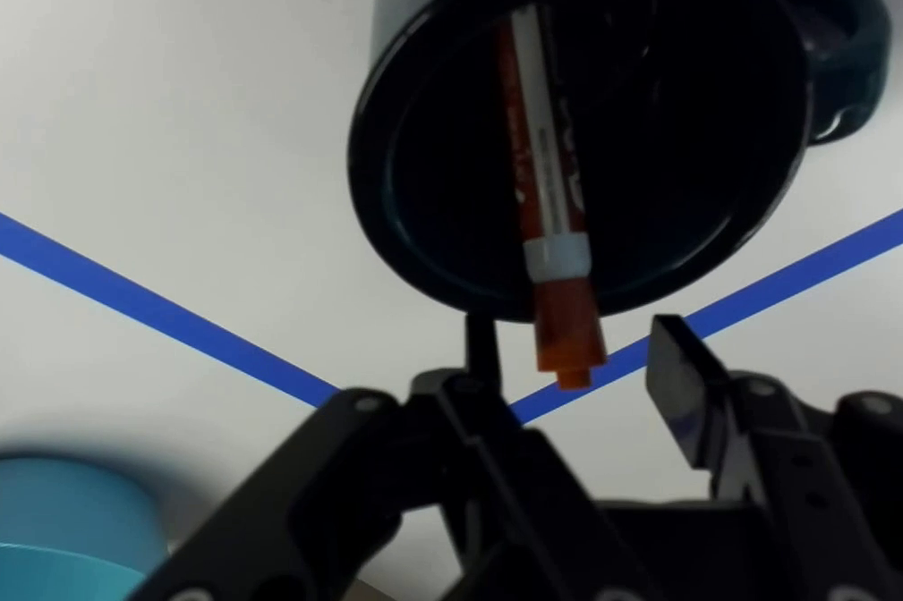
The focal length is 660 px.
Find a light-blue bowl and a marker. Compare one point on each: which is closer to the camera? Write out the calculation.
Light-blue bowl: at (43, 502), depth ≈ 36.7 cm
Marker: at (557, 198), depth ≈ 17.1 cm
Compare the depths: 17.1 < 36.7
Closer: marker
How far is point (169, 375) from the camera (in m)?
0.35
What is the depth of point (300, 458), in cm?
10.3
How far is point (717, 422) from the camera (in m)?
0.13
